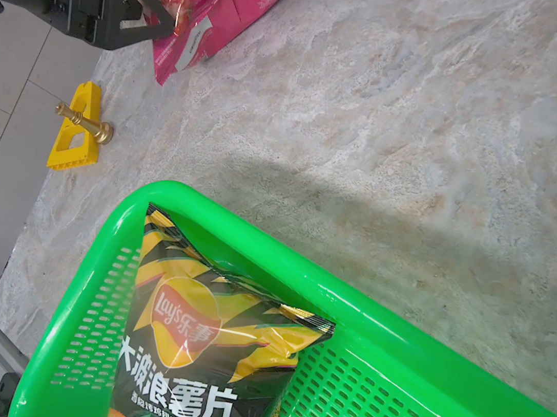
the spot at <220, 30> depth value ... 42.7 cm
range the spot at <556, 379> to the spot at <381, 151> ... 20.0 cm
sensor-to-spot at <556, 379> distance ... 19.7 cm
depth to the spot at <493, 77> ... 27.7 cm
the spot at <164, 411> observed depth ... 22.2 cm
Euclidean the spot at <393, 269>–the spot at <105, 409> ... 29.0 cm
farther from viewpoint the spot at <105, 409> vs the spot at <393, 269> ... The spot at <105, 409>
